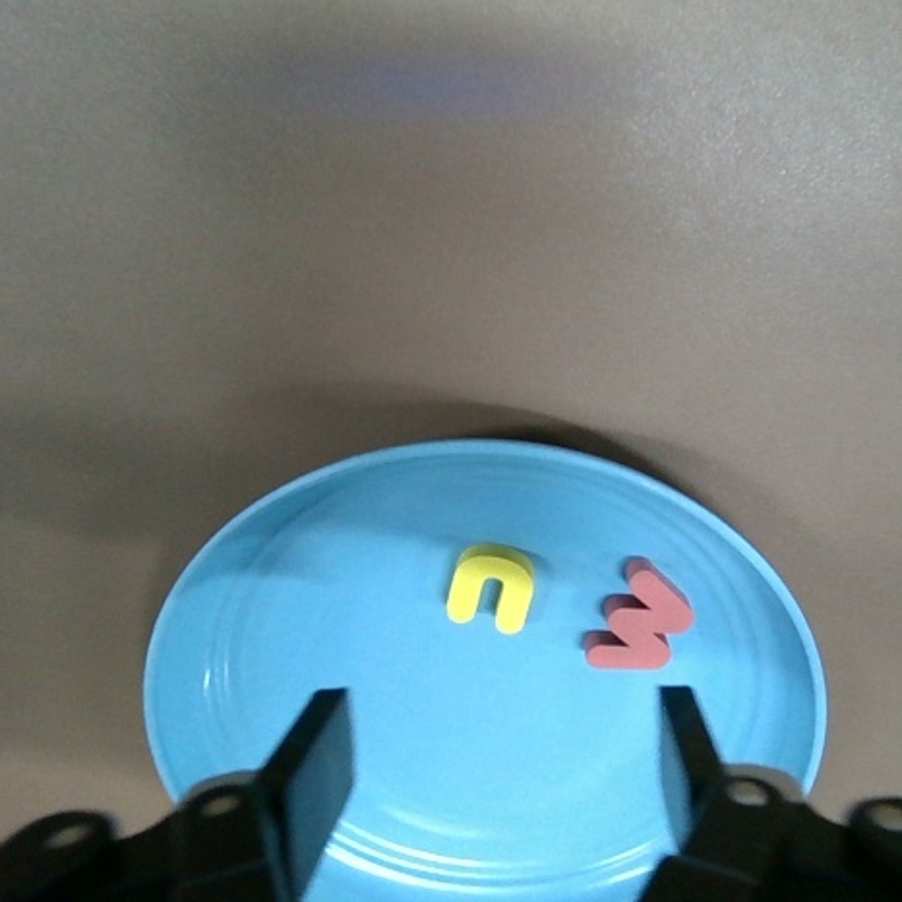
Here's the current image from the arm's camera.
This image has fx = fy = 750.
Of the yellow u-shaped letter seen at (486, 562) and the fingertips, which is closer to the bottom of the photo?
The fingertips.
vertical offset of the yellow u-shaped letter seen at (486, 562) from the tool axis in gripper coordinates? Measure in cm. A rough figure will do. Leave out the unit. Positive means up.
2
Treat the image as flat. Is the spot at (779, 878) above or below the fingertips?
Below.
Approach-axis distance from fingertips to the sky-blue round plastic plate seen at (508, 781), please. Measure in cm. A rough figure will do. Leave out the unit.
8
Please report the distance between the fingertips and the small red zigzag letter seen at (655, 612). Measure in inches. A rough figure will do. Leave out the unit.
3
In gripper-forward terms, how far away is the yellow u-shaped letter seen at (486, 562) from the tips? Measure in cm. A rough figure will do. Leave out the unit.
5
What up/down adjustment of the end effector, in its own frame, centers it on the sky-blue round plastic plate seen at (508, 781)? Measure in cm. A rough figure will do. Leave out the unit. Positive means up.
-6
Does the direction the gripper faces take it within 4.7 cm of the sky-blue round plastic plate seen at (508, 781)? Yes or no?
No.
